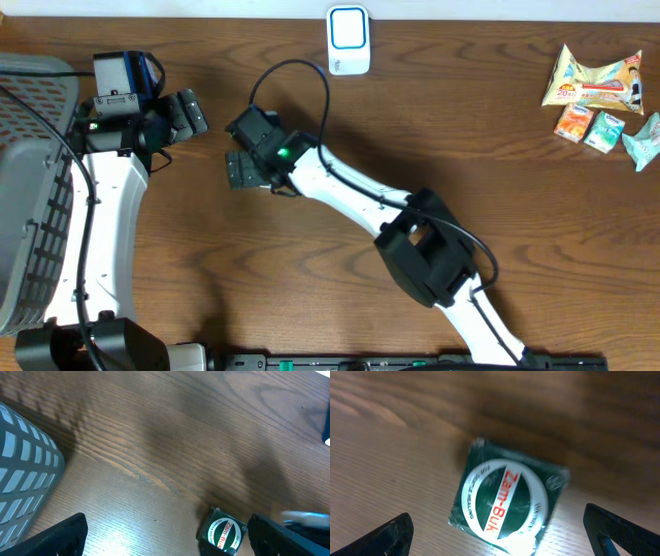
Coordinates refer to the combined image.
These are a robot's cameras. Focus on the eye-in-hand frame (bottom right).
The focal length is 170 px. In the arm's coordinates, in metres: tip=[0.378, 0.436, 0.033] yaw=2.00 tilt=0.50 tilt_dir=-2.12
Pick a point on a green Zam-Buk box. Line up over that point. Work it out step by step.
Green Zam-Buk box: pixel (507, 497)
Where the gripper would land: (499, 516)
Offset right in the picture ≈ 0.006 m
Offset up in the picture ≈ 0.013 m
Picture right, in the arm's axes = (cos(yaw), sin(yaw)) = (cos(2.00), sin(2.00)) = (-0.416, 0.909)
Picture up, in the arm's axes = (-sin(yaw), cos(yaw)) = (-0.909, -0.416)
Move = offset right · picture right + offset up · picture up = 0.006 · (-0.416, 0.909) + 0.013 · (-0.909, -0.416) = (-0.014, 0.000) m
Target = tip + move = (0.378, 0.436) + (-0.014, 0.000) = (0.364, 0.436) m
Distance to move = √((-0.014)² + 0.000²) = 0.014 m
Lined up before the move (within 0.02 m)? 0.014 < 0.02, so yes
